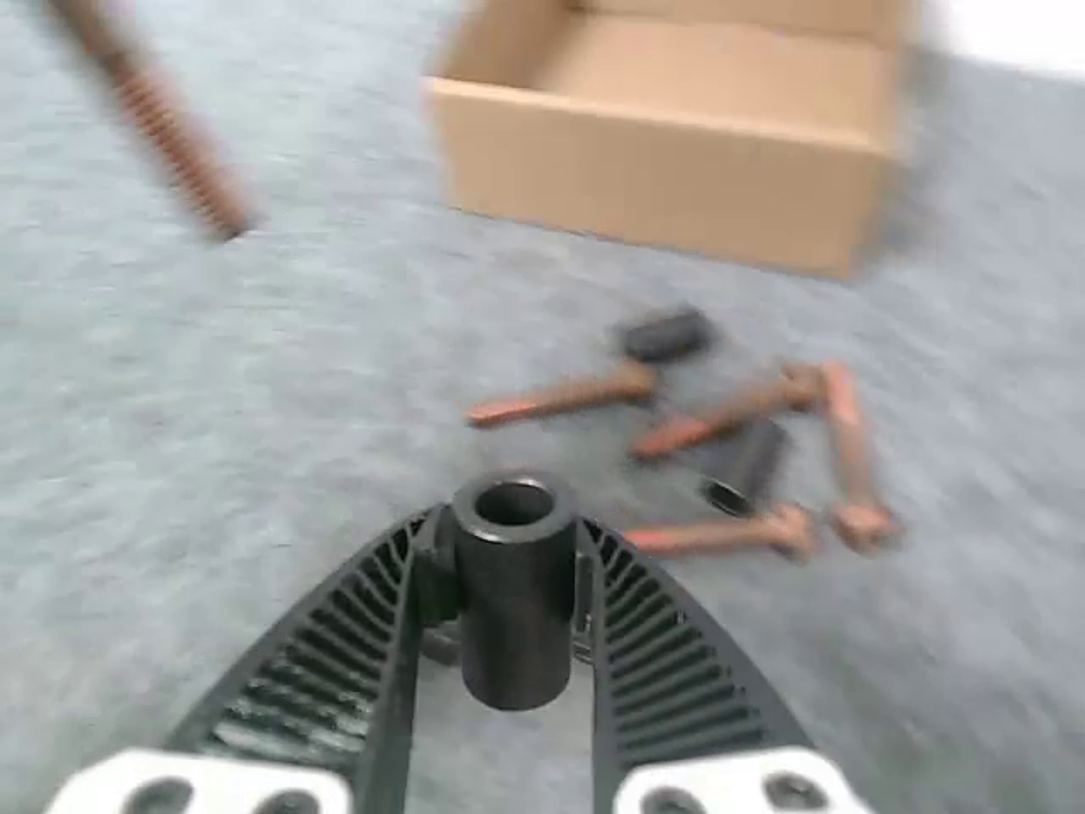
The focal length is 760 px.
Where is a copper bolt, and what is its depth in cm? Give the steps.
Position in the image: (634, 380)
Opposite edges: (470, 409), (657, 376)
Apparent span = √((657 - 470)² + (409 - 376)²) = 190 px
Physical span ≈ 7.4 cm
Distance from the camera = focal length · physical span / apparent span = 760 · 7.4 / 190 = 29.6 cm
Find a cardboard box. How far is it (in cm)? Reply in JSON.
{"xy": [721, 128], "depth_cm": 28.6}
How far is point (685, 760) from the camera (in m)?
0.08
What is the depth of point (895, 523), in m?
0.27
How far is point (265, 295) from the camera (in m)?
0.35
